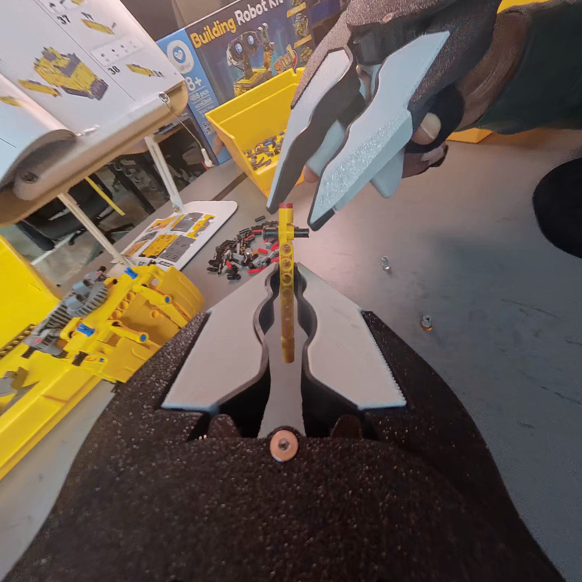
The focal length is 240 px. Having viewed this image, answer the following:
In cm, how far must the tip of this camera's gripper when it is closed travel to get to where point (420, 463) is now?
11.7

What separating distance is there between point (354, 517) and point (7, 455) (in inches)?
12.33

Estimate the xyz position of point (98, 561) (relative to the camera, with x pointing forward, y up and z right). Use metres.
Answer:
(0.038, -0.042, -0.030)

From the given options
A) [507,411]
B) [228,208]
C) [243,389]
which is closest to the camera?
[243,389]

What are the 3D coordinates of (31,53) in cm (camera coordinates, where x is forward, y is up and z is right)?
(24.8, 24.1, -26.3)

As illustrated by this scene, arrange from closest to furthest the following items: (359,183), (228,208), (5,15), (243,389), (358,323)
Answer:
(243,389) < (358,323) < (359,183) < (5,15) < (228,208)

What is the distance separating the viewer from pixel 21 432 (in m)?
0.207

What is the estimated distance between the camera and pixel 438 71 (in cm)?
10.5

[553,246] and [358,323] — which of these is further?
[553,246]

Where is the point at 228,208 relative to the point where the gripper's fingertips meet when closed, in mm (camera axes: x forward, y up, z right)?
(270, 128, -108)

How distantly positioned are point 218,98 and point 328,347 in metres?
0.635

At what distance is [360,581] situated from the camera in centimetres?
3.7

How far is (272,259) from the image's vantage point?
0.974 ft

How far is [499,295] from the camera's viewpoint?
18.4 centimetres

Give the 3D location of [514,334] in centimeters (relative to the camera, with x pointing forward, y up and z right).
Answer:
(16.5, -2.9, 15.1)

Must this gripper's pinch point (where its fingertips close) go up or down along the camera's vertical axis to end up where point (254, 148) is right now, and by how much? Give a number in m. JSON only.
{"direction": "up", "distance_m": 0.320}

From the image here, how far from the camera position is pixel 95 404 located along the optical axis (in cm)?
24.8

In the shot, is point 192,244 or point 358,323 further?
point 192,244

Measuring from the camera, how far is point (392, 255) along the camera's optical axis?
0.243 metres

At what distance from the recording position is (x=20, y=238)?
2.940 m

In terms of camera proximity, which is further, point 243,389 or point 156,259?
point 156,259

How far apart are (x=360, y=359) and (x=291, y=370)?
13.4cm

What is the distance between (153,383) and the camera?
69 millimetres

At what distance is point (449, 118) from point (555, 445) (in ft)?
0.600

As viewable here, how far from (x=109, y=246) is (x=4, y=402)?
210mm

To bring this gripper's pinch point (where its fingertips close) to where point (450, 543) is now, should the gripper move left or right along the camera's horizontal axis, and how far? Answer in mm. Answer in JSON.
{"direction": "right", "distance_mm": 26}

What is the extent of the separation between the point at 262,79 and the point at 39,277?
1.868ft
